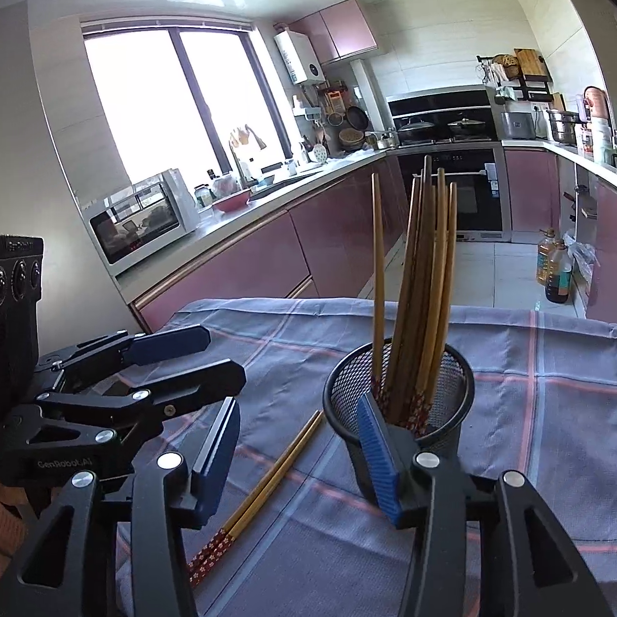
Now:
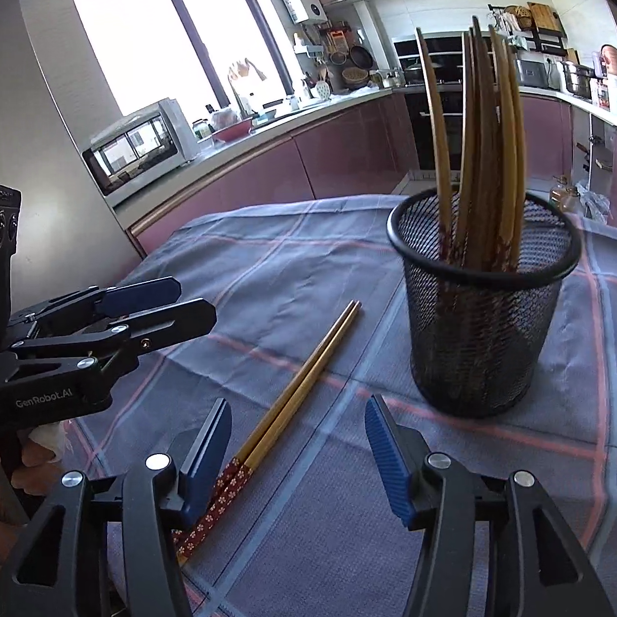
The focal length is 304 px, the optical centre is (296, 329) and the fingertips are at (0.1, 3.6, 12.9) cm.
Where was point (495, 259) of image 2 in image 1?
[411, 404]
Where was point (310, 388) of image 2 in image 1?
[279, 481]
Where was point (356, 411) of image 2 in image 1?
[311, 499]
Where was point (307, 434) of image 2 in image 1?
[274, 515]
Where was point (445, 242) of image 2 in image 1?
[375, 389]
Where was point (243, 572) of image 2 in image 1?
[225, 606]
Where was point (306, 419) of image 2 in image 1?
[274, 505]
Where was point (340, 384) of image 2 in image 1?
[301, 480]
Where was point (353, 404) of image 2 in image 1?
[309, 495]
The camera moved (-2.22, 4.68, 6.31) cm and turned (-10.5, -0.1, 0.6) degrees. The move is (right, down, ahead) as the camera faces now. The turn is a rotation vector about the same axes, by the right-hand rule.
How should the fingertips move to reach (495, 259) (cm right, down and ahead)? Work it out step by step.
Same point in image 1: (411, 404)
Lens distortion: too large to triangulate
Depth ≈ 12.0 cm
Right of the camera ≈ 9.5 cm
Down from the camera ≈ -3.3 cm
Offset = (right, down, depth) - fingertips = (9.5, -3.3, 12.0) - (0.1, 3.6, 12.9) = (9.4, -6.9, -0.9) cm
Between the fingers? no
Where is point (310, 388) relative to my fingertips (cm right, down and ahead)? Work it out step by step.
Same point in image 1: (279, 481)
Lens distortion: too large to triangulate
Depth ≈ 19.4 cm
Right of the camera = (x - centre x) · depth / focal length = (310 - 296) · 19.4 / 304 = 0.9 cm
Down from the camera = (y - centre y) · depth / focal length = (388 - 329) · 19.4 / 304 = 3.8 cm
Offset = (right, down, depth) - fingertips = (0.9, 3.8, 19.4) - (0.1, 3.6, 12.9) = (0.8, 0.2, 6.5) cm
Between the fingers? no
